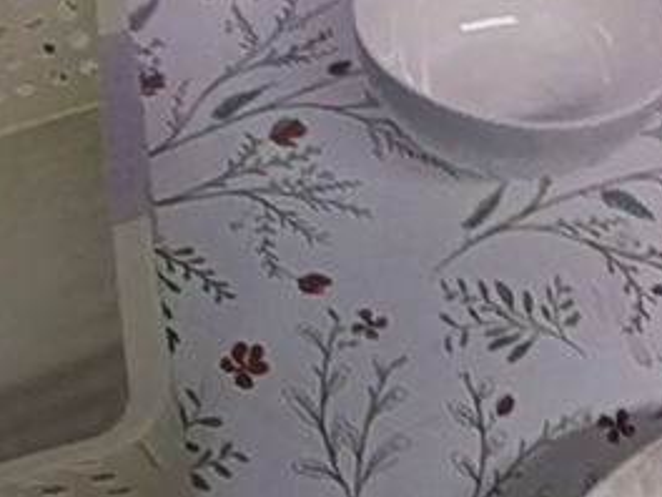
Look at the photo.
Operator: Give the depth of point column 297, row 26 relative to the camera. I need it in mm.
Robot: Close to 388 mm.
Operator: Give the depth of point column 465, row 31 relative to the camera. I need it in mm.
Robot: Close to 333 mm.
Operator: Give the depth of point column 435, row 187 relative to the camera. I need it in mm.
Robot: Close to 330 mm.
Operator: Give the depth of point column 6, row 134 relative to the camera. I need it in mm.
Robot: Close to 363 mm.
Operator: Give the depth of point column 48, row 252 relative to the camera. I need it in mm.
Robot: Close to 327 mm.
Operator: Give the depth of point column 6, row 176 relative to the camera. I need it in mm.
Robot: Close to 351 mm.
